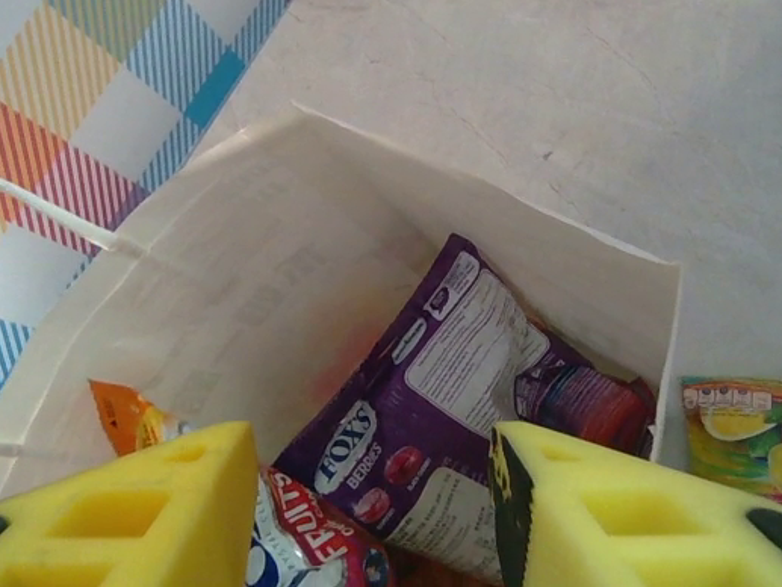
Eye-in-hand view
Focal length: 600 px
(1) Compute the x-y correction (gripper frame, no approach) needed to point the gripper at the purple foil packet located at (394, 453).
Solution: The sideways and vertical offset from the gripper's axis to the purple foil packet located at (394, 453) is 11 mm to the right and 117 mm down.
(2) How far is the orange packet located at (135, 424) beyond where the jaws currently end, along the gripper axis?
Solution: Along where the gripper points, the separation between its tips and the orange packet located at (135, 424) is 89 mm.
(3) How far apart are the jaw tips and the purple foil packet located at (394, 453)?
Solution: Measured at the fingertips, my distance to the purple foil packet located at (394, 453) is 161 mm.
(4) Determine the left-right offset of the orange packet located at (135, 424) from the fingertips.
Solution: Lining my fingers up with the orange packet located at (135, 424) takes a sideways move of 82 mm to the left.
